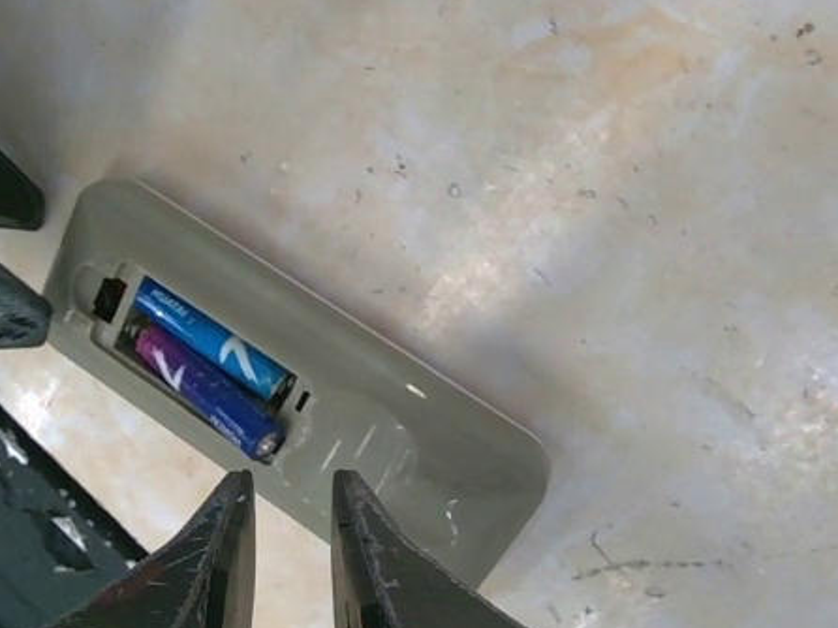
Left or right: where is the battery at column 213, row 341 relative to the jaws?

left

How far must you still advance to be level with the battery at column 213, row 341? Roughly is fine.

0.05 m

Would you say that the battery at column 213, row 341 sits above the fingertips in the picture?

yes

